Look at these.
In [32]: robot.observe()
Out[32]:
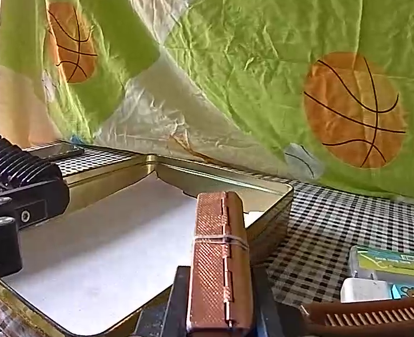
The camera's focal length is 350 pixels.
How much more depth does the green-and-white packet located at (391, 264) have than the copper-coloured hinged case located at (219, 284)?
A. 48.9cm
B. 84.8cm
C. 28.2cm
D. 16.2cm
D
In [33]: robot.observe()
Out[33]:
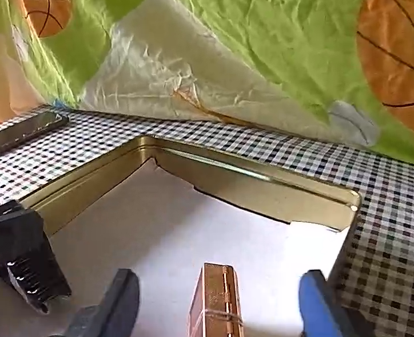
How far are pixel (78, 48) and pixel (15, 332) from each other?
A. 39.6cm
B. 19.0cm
A
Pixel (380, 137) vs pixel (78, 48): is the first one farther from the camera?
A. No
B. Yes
A
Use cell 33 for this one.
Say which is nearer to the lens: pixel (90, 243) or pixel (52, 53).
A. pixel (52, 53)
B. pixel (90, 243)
B
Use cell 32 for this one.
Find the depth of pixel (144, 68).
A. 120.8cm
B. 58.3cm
B
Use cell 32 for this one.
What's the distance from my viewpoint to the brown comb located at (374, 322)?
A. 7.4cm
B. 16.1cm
B
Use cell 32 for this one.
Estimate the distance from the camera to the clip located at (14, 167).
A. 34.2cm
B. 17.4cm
B
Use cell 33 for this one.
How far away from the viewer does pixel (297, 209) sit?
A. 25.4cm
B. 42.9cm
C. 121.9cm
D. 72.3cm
A
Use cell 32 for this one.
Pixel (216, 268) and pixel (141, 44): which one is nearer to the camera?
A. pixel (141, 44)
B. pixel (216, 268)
B
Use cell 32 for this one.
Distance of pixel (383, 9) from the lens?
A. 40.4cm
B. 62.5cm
A
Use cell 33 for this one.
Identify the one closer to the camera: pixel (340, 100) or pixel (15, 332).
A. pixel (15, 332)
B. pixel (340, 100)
A
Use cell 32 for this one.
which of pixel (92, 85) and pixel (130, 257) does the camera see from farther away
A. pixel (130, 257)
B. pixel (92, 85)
B
